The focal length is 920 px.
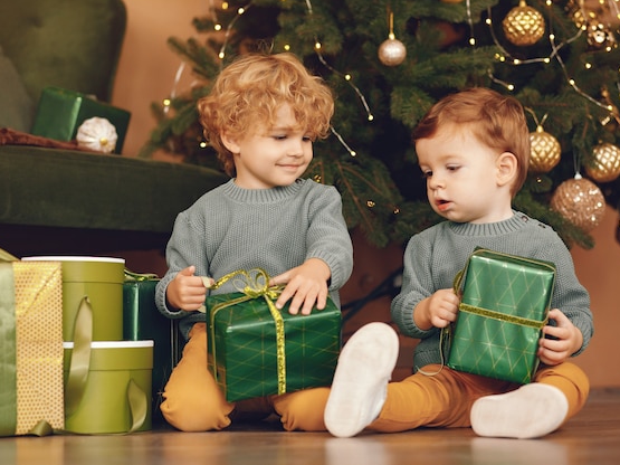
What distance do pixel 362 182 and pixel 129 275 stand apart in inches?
26.6

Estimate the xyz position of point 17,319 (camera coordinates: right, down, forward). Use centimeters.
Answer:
(-47, 14, 148)

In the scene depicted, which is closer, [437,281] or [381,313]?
[437,281]

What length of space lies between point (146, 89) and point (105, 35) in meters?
0.35

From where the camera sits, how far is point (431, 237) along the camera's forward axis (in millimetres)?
1799

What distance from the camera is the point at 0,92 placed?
8.33 ft

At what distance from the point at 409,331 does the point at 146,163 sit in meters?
0.90

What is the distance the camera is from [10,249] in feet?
7.87

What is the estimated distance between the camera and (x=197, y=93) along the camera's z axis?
97.4 inches

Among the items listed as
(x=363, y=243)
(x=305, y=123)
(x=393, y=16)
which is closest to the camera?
(x=305, y=123)

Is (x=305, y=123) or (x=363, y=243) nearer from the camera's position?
(x=305, y=123)

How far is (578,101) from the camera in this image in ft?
7.46

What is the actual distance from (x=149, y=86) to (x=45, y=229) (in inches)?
45.5

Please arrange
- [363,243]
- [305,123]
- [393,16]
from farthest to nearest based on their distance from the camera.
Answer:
[363,243]
[393,16]
[305,123]

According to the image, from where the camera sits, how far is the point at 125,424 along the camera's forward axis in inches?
61.1

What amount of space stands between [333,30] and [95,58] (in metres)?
0.94

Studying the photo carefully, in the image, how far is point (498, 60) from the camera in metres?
2.34

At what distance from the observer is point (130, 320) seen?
1.73 m

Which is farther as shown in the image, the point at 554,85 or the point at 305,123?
the point at 554,85

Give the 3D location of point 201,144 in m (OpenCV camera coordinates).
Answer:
(-0.28, -0.22, 2.34)

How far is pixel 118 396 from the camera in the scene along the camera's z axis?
1.55 m

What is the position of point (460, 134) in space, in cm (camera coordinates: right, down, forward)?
(28, -18, 171)

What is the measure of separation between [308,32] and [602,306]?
4.73 ft
